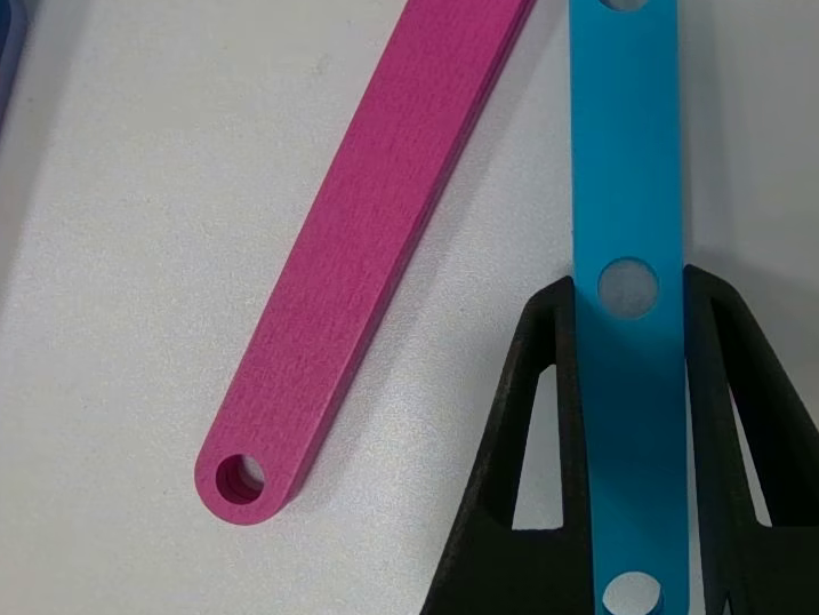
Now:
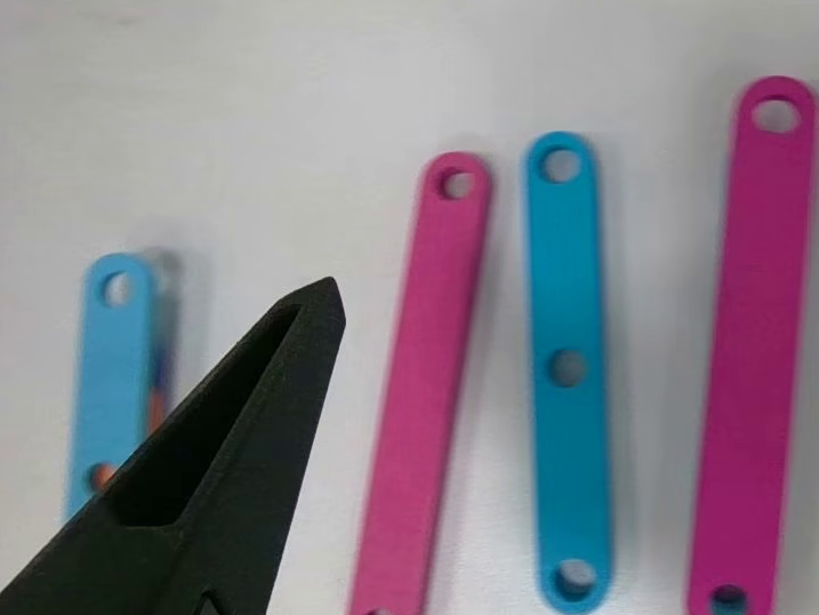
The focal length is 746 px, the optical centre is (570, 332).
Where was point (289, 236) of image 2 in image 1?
out of view
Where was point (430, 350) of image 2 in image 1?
[414, 127]
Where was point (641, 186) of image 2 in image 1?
out of view
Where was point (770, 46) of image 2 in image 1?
out of view
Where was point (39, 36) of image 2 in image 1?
out of view
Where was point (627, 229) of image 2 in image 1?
[742, 46]
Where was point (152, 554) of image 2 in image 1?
on the gripper
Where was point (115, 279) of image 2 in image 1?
out of view
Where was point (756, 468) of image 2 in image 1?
hidden
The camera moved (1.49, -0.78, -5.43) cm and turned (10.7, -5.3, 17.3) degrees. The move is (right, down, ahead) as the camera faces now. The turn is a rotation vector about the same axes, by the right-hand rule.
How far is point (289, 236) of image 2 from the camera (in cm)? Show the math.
Match in image 1: out of view, so can't triangulate
Depth ≈ 20.3 cm
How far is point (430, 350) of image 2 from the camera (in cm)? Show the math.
Match in image 1: (414, 127)
Lens distortion: small
Corrected for the turn = (414, 127) rotated by (-10.7, 5.3, -17.3) degrees = (456, 314)
Disparity in y = 314 − 350 = -36 px
Pixels from centre = 314 − 332 = -18 px
Depth = (focal length × move down − pixels from centre × move ahead) / disparity = (746 × (-0.78) − (-18) × (-5.43)) / (-36) = (-581.88 − 97.74) / (-36) = -679.62 / (-36) = 18.9 cm
